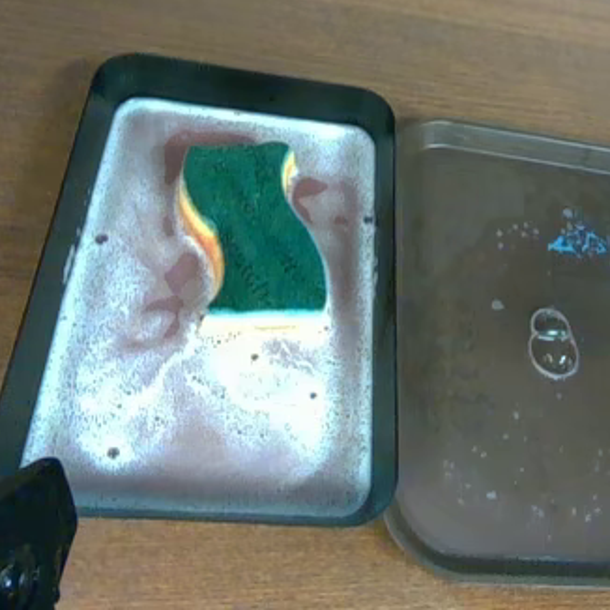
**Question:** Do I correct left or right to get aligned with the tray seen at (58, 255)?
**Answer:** left

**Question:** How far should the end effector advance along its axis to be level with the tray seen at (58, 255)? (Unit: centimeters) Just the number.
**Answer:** 23.1

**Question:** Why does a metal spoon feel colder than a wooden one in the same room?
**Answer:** Metal conducts heat away from your hand faster than wood does.

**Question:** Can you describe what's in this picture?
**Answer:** Two trays lie side by side on a wood-grain surface, one with suds and a wavy sponge in it and the other with a few bubbles and a bit of blue, while a black gripper part shows at the lower left.

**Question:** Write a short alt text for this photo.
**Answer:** A green and yellow sponge sits in a soapy, dark-rimmed tray beside a brown tray on a wooden surface.

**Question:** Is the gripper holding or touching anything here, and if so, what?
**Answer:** Nothing that can be seen

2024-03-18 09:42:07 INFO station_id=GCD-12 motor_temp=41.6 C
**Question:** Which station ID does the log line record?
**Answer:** The station ID recorded is GCD-12.

